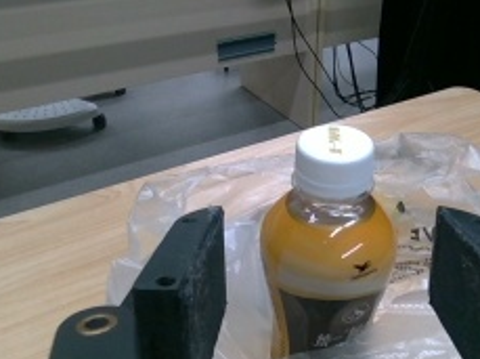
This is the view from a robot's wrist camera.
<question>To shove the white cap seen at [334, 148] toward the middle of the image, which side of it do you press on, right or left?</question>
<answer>right</answer>
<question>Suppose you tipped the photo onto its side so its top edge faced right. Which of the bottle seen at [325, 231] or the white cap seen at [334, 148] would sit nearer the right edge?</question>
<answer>the white cap</answer>
